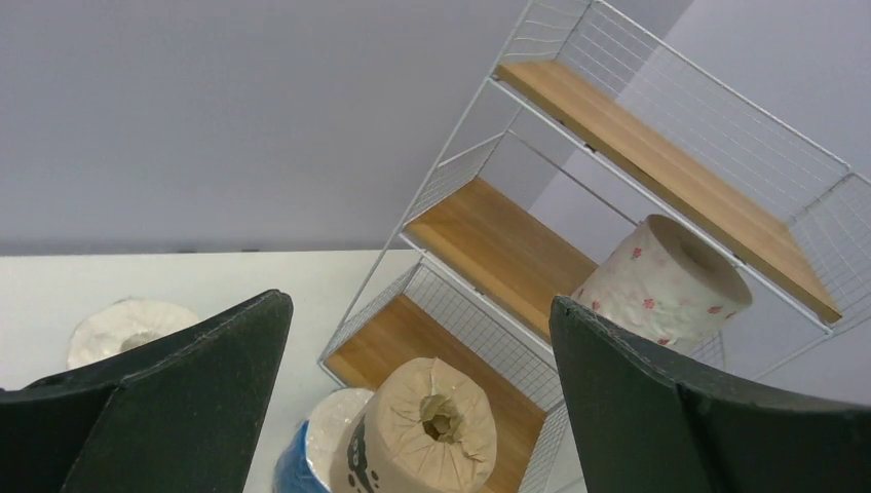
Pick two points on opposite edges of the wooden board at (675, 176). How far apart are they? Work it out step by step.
True span: about 27.2 cm
Opposite edges: (523, 62), (823, 287)
Apparent span = sqrt((823 - 523)^2 + (287 - 62)^2) = 375 px
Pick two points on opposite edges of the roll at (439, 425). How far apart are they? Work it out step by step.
True span: about 11.2 cm
Opposite edges: (350, 425), (494, 425)
Apparent span = 494 - 350 = 144 px
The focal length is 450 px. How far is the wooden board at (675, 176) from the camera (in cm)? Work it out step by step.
Distance = focal length * true span / apparent span = 450 * 27.2 / 375 = 32.6 cm
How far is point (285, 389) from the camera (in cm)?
52.0
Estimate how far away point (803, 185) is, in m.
0.57
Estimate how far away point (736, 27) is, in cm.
63.2
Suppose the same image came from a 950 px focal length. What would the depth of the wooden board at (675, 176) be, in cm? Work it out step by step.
Distance = focal length * true span / apparent span = 950 * 27.2 / 375 = 68.9 cm
